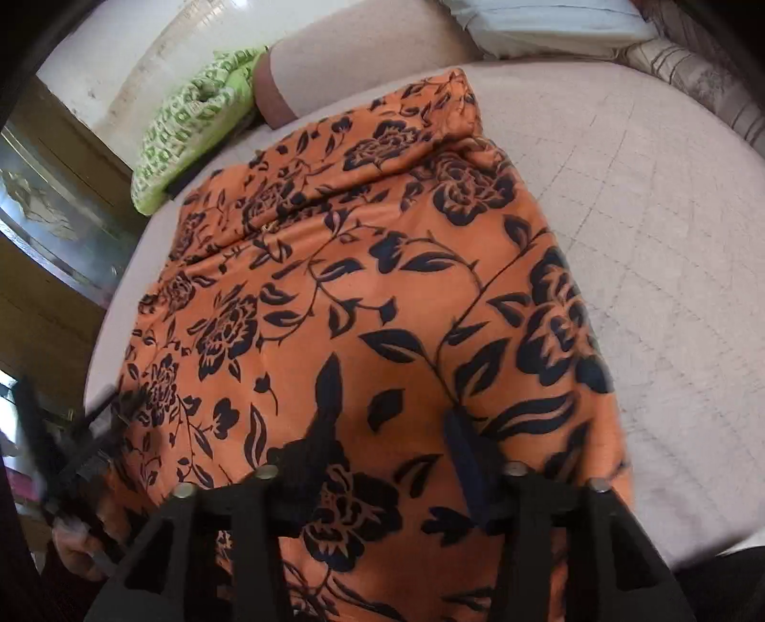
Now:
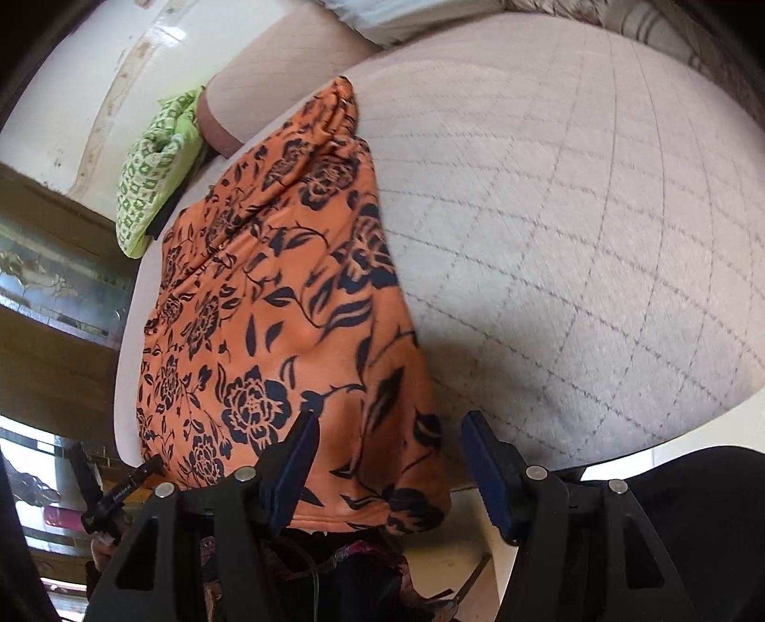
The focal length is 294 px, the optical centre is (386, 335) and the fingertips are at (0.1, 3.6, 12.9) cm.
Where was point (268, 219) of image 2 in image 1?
[355, 212]
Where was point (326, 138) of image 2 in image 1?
[466, 130]
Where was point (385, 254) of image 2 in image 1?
[593, 336]
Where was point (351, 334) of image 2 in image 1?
[538, 446]
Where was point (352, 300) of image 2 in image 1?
[544, 395]
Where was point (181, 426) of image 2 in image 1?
[175, 460]
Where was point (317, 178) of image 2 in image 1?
[454, 179]
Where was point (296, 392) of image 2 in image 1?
[419, 504]
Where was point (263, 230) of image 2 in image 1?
[344, 224]
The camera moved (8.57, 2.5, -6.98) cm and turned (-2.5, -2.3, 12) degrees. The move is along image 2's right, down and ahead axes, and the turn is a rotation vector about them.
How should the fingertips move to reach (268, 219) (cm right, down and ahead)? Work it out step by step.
Match in image 1: (355, 212)
Lens distortion: too large to triangulate
Depth by eye ≈ 25.9 cm
Right of the camera ≈ -11.8 cm
Down from the camera ≈ -11.5 cm
Offset = (right, down, depth) - fingertips = (-11.8, -11.5, 25.9) - (0.1, 3.6, 12.9) = (-11.9, -15.1, 13.0) cm
Would closing now pinch that exact spot? no
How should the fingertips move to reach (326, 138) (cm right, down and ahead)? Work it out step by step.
Match in image 1: (466, 130)
Lens distortion: too large to triangulate
Depth by eye ≈ 23.7 cm
Right of the camera ≈ -5.9 cm
Down from the camera ≈ -19.4 cm
Offset = (right, down, depth) - fingertips = (-5.9, -19.4, 23.7) - (0.1, 3.6, 12.9) = (-6.0, -23.0, 10.8) cm
Would closing now pinch that exact spot? no
